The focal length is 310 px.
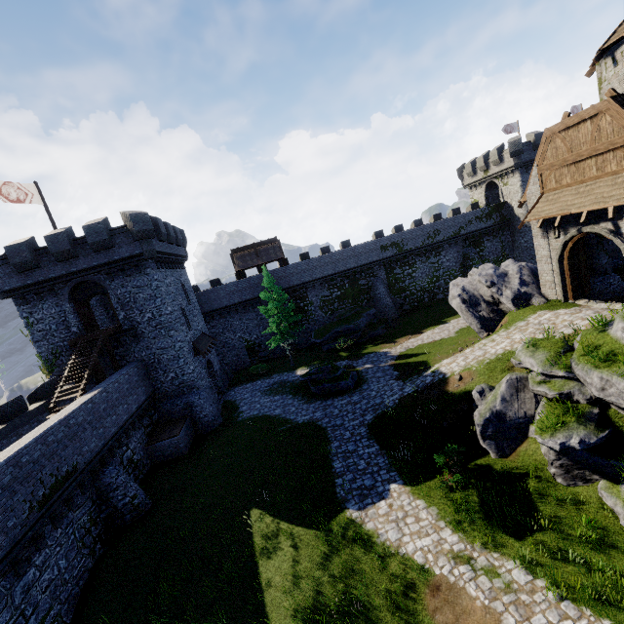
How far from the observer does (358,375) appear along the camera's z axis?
83.4ft

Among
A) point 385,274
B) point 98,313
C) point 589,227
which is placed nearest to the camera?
point 589,227

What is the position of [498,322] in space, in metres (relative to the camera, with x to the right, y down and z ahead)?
(11.60, 0.64, 19.39)

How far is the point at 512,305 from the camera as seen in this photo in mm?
19203

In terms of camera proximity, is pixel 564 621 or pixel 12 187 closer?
pixel 564 621

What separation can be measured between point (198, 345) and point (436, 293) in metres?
31.0

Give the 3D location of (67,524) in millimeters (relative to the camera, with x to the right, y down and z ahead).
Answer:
(-10574, 9181, 13508)

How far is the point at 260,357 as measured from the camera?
3969 centimetres

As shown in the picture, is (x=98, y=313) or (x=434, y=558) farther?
(x=98, y=313)

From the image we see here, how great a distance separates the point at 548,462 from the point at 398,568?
6627 millimetres

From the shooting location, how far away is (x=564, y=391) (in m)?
11.4

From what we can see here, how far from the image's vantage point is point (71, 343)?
843 inches

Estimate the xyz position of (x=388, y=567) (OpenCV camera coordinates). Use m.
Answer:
(2.58, 8.61, 10.50)

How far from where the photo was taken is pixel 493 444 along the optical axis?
1329 centimetres

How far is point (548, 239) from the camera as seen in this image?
685 inches

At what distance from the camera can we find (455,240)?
135 feet

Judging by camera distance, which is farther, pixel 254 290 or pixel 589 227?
pixel 254 290

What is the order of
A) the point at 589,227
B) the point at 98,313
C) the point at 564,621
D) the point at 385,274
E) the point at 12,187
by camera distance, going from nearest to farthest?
the point at 564,621
the point at 589,227
the point at 12,187
the point at 98,313
the point at 385,274

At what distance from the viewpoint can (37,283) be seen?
21.8 metres

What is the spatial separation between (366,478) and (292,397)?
11860mm

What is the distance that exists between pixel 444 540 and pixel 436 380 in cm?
849

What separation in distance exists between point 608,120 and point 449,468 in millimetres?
16054

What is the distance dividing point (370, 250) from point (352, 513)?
31652 millimetres
